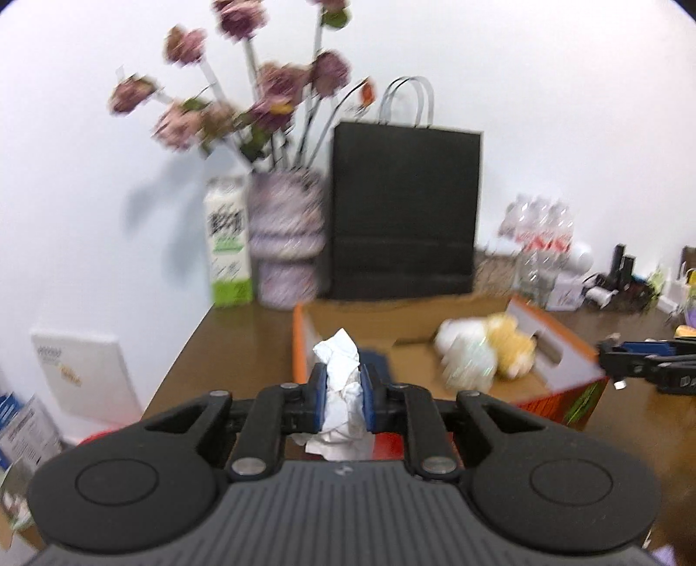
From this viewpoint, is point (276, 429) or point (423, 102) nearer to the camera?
point (276, 429)

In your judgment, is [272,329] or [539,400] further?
[272,329]

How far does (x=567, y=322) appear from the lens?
52.8cm

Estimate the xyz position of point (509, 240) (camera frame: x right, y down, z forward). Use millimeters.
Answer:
(341, -105, 608)

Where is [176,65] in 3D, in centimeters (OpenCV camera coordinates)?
(-35.5, -47.5, 49.2)

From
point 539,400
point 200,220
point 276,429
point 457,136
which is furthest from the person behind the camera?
point 200,220

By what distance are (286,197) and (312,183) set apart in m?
0.05

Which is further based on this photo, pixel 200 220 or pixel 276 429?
pixel 200 220

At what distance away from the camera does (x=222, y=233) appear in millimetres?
535

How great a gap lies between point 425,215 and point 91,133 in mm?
775

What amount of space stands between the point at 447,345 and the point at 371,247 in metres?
0.23

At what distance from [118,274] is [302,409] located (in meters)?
0.77

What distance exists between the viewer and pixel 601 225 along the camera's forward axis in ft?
2.19

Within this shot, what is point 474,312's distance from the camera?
1.505 ft

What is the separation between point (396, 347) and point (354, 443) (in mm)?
334

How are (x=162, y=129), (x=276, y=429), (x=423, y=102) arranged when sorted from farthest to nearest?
(x=423, y=102), (x=162, y=129), (x=276, y=429)

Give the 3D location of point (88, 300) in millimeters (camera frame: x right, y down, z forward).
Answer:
(-683, 24, 663)

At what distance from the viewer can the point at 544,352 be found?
372mm

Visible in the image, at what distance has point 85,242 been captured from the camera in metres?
0.61

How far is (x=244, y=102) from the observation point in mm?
539

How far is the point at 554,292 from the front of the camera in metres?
0.58

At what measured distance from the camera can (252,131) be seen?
0.47m

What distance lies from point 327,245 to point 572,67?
2.521 ft
